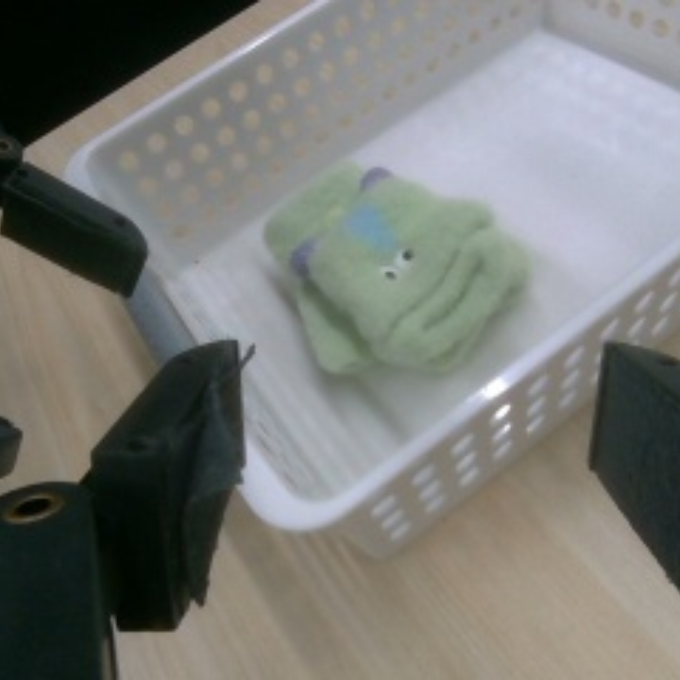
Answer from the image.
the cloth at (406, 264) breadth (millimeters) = 85
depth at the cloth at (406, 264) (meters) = 0.243
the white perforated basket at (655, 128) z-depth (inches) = 11.8
